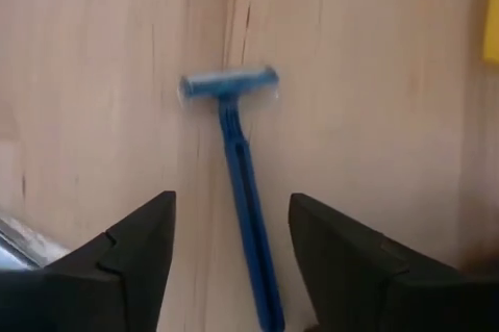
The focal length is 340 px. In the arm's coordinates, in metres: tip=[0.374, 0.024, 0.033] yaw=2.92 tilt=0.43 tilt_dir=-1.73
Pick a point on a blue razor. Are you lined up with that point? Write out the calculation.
Blue razor: pixel (223, 85)
Going straight down, the gripper lands at: (233, 194)
Offset right in the picture ≈ -0.004 m
Offset up in the picture ≈ 0.045 m
Picture right, in the arm's axes = (cos(yaw), sin(yaw)) = (cos(2.92), sin(2.92)) = (-0.976, 0.220)
Picture up, in the arm's axes = (-sin(yaw), cos(yaw)) = (-0.220, -0.976)
Move = offset right · picture right + offset up · picture up = -0.004 · (-0.976, 0.220) + 0.045 · (-0.220, -0.976) = (-0.006, -0.045) m
New position = tip + move = (0.374, 0.024) + (-0.006, -0.045) = (0.368, -0.021) m
Length of the move = √((-0.006)² + (-0.045)²) = 0.045 m
Lined up (within 0.02 m)? 0.045 ≥ 0.02, so no
